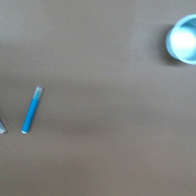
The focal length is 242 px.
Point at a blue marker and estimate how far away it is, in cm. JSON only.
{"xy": [31, 110], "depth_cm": 62.1}
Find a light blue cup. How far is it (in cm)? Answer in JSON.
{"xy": [193, 38], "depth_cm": 53.3}
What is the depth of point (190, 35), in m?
0.53
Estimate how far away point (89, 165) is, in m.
0.64
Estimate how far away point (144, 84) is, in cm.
57.5
